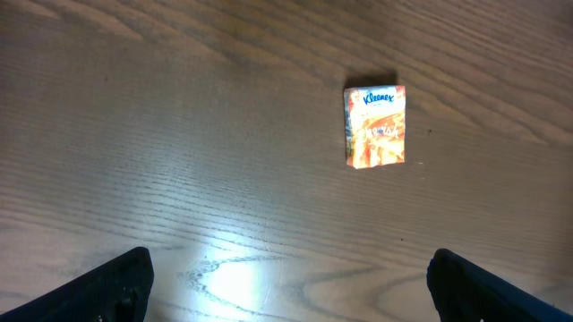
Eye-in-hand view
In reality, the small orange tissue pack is 2.2 inches wide.
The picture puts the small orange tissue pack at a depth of 10.3 inches.
